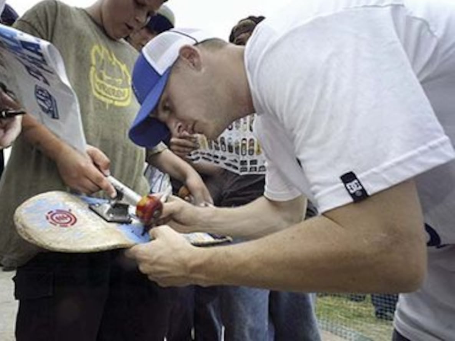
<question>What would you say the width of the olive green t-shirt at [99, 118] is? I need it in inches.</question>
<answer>roughly 16.9 inches</answer>
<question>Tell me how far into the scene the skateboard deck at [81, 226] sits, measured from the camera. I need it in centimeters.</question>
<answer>About 133.3 centimeters.</answer>
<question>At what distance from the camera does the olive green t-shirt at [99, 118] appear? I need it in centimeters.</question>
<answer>I'd estimate 157.9 centimeters.</answer>
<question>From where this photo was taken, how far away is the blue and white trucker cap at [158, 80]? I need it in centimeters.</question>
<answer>The camera is 132.0 centimeters from the blue and white trucker cap at [158, 80].</answer>
